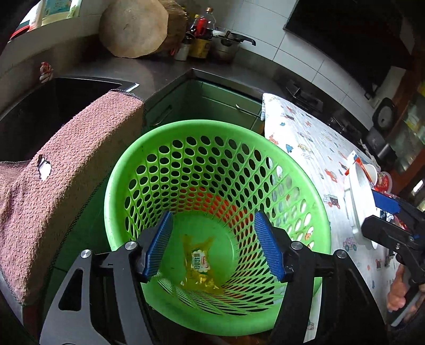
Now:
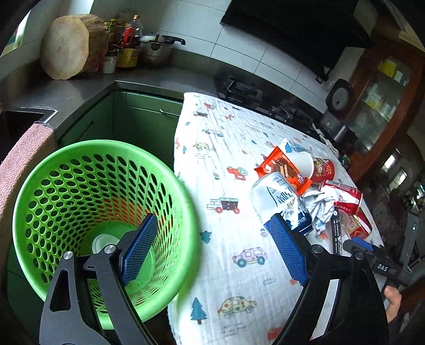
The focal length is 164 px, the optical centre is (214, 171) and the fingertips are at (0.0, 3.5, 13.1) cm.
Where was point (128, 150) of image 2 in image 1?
[256, 139]
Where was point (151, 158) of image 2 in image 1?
[280, 151]
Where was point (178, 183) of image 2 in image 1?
[307, 178]
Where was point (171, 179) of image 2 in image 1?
[301, 174]
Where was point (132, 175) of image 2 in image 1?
[251, 165]
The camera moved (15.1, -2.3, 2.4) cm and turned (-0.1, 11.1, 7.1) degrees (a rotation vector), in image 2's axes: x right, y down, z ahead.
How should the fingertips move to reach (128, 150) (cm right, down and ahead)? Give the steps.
Match in image 1: (256, 139)
Lens distortion: too large to triangulate
Depth by eye ≈ 23.9 cm
Right of the camera ≈ -13.8 cm
Down from the camera ≈ -3.3 cm
Offset = (right, down, depth) - fingertips = (-13.8, -3.3, 23.9) - (0.0, 3.5, 13.1) = (-13.8, -6.8, 10.8) cm
Between the fingers? no
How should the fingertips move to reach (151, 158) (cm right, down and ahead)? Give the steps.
Match in image 1: (280, 151)
Lens distortion: too large to triangulate
Depth by eye ≈ 24.2 cm
Right of the camera ≈ -9.7 cm
Down from the camera ≈ -2.1 cm
Offset = (right, down, depth) - fingertips = (-9.7, -2.1, 24.2) - (0.0, 3.5, 13.1) = (-9.7, -5.6, 11.1) cm
Between the fingers? no
